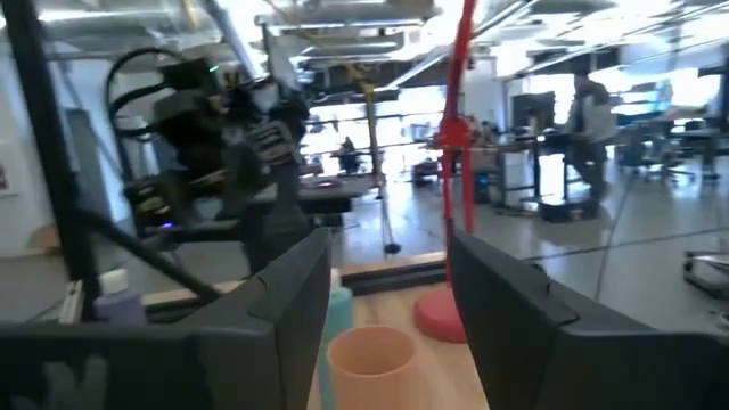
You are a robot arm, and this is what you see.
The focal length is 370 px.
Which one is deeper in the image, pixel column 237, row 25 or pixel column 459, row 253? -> Pixel column 237, row 25
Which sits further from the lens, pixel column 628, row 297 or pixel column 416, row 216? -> Pixel column 416, row 216
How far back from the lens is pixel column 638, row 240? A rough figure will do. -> Approximately 3.2 metres
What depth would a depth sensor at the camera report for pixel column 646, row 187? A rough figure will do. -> Approximately 5.0 metres
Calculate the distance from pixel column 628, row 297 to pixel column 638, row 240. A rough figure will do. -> Approximately 1.2 metres
